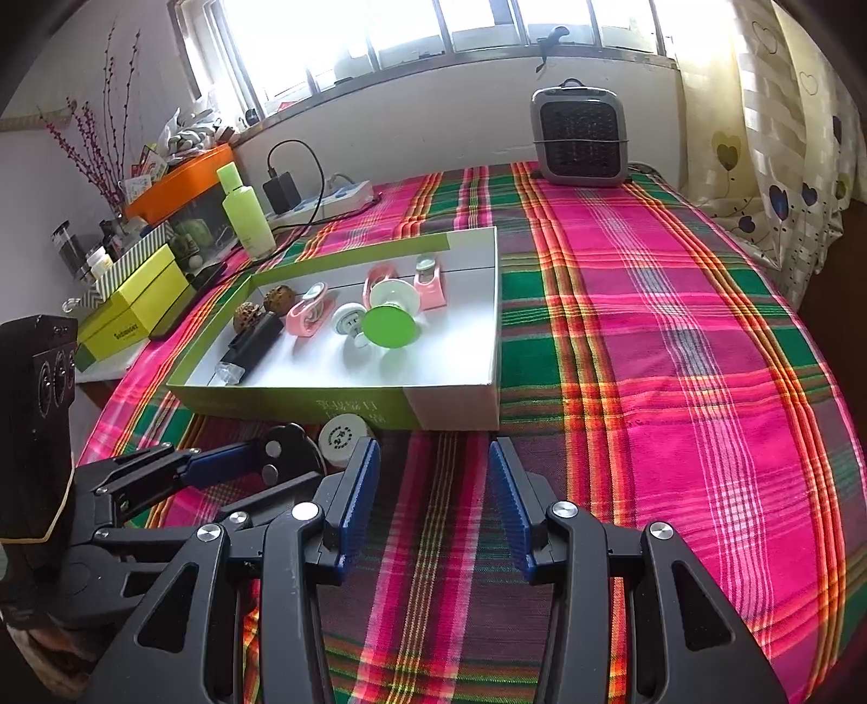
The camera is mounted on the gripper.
Which way would a fan aimed from the green disc at the grey heater push the air, right or left as seen by the camera? Answer in JSON.
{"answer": "right"}
If the round white cap located at (x=338, y=438) and the power strip were slid sideways until both sat on one line of sight from the camera, which would be hidden behind the other, the power strip or the round white cap located at (x=338, y=438)? Answer in JSON.
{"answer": "the power strip"}
To nest the grey heater onto the round white cap located at (x=338, y=438), which horizontal direction must the grey heater move as the camera sees it: right or left? Answer in JSON.
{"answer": "left"}
Drawing a vertical divider line midway between the green disc and the green bottle located at (x=242, y=206), which side of it is the green bottle located at (x=242, y=206) on, left or right? Answer in JSON.
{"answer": "left"}
If a sonar at the camera pinged, whose echo would come back last, the power strip or the round white cap located at (x=338, y=438)? Answer in JSON.
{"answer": "the power strip"}
Turning the picture 90 degrees clockwise into portrait, which half would hold the green bottle located at (x=242, y=206), the top or bottom? Answer in JSON.
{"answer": "top"}
